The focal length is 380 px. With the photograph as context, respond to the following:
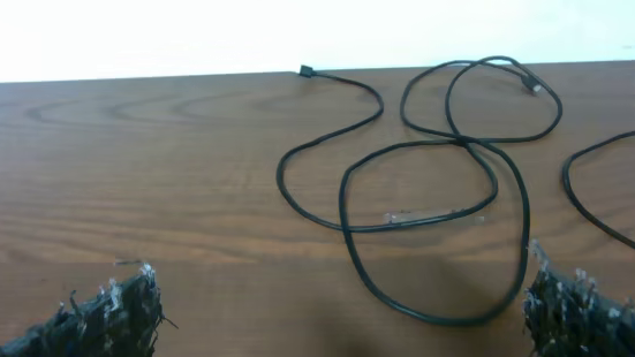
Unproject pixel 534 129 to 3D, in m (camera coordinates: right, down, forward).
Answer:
(0.235, -0.053, 0.393)

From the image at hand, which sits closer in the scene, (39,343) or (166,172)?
(39,343)

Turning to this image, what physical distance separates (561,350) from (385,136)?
0.337 meters

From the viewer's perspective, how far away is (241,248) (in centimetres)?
29.9

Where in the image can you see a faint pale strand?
(405, 218)

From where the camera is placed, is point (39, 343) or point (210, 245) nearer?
point (39, 343)

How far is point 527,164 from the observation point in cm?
35.0

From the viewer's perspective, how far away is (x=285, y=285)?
26.9cm

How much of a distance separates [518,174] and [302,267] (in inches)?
8.10

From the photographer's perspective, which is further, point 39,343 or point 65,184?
point 65,184

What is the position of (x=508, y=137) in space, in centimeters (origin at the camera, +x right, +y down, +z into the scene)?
(20.3, -4.3, 38.6)

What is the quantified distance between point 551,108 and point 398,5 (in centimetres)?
23.3

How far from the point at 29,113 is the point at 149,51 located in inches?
6.98

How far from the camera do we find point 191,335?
0.245m

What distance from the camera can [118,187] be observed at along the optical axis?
1.224 ft

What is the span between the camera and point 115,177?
386 millimetres

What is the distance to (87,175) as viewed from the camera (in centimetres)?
39.3

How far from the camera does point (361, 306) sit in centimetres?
25.0
